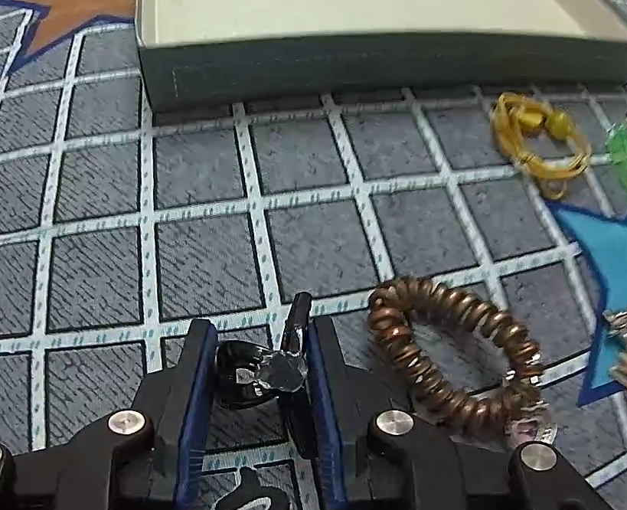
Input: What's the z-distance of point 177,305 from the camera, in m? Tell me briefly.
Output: Roughly 0.147 m.
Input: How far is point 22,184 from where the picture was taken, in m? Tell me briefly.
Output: The camera is 0.162 m from point 22,184.
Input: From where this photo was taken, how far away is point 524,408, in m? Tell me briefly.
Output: I'd estimate 0.135 m.
